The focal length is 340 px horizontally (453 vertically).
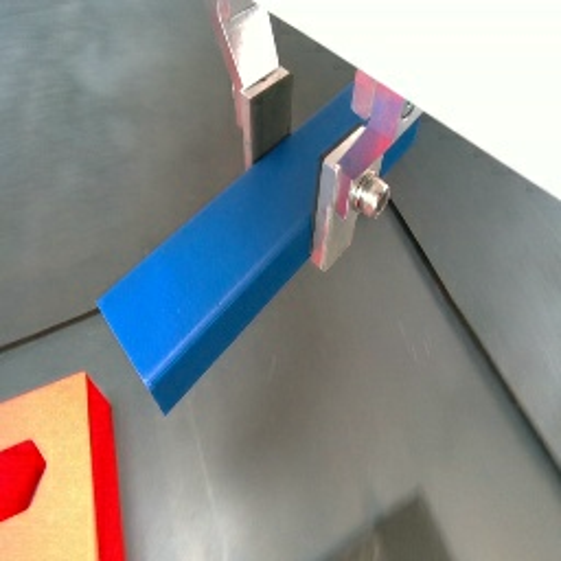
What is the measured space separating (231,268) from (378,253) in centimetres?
26.0

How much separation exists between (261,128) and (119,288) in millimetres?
74

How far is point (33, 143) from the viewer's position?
0.27 meters

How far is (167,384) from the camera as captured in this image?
0.11 meters

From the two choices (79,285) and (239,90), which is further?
(79,285)

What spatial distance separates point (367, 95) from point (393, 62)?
32 millimetres

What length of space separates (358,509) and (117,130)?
29.6cm

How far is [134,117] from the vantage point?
0.29 m

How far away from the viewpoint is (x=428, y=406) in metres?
0.29

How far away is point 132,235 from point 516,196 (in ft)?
1.12

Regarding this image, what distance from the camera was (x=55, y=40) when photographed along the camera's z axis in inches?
10.37

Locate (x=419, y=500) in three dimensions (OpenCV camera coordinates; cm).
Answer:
(9.4, 10.6, 22.0)

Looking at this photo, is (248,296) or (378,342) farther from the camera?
(378,342)

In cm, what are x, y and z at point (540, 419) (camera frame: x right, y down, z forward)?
(21.1, 8.2, 27.0)

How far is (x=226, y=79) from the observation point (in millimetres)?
305

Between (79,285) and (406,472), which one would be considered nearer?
(406,472)

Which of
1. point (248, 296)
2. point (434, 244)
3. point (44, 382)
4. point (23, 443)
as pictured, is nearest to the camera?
point (248, 296)

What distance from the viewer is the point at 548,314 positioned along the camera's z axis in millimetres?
275

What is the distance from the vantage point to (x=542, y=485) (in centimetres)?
26.2

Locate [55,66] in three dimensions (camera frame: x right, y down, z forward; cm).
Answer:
(-17.1, -12.7, 26.6)

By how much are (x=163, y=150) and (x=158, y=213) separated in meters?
0.04

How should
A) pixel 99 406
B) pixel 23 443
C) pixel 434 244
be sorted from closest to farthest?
1. pixel 23 443
2. pixel 99 406
3. pixel 434 244

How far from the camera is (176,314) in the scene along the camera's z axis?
0.12 meters
